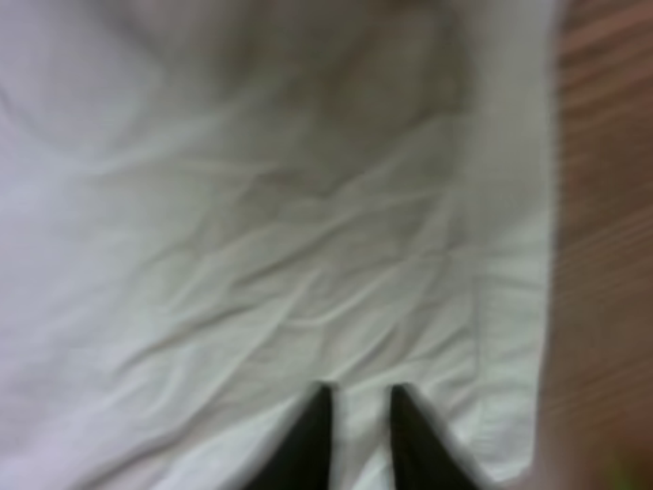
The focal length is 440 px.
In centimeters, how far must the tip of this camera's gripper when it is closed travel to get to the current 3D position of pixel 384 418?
14.1

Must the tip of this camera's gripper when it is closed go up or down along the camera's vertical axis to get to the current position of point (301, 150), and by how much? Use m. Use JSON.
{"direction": "up", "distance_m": 0.067}

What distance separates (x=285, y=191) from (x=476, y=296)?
9.1cm

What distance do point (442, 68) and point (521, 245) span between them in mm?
76

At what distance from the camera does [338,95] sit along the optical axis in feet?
0.465

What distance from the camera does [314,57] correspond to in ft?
0.447

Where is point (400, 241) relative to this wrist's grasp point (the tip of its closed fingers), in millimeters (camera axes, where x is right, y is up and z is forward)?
(22, 36, 74)

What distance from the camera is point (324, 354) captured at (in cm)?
20.1

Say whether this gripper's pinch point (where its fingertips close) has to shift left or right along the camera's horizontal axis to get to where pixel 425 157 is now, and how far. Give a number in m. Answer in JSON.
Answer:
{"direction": "right", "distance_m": 0.027}

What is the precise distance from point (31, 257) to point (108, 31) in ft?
0.306

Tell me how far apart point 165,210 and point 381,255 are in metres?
0.082

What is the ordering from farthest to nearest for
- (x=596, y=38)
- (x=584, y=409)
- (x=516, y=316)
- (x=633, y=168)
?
(x=584, y=409)
(x=516, y=316)
(x=633, y=168)
(x=596, y=38)

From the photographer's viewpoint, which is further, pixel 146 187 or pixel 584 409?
pixel 584 409

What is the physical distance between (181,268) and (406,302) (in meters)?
0.092

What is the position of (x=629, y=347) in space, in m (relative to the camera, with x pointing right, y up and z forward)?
(0.142, -0.048, 0.195)

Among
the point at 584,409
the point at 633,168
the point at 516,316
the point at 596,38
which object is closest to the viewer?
the point at 596,38

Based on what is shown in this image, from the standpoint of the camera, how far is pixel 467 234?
0.166 metres

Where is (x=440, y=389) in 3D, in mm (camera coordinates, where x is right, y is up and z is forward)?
(56, -71, 212)

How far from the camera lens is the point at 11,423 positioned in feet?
0.749

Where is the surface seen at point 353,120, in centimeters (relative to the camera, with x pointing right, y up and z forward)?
(0.9, 4.1, 14.6)

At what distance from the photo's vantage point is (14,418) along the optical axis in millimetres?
227

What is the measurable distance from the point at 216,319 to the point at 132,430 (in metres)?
0.090

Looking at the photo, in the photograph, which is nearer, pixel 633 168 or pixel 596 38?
pixel 596 38

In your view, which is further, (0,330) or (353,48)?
(0,330)

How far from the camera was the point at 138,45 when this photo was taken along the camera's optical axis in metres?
0.136

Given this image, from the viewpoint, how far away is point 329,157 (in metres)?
0.152

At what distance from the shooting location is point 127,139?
15.2 cm
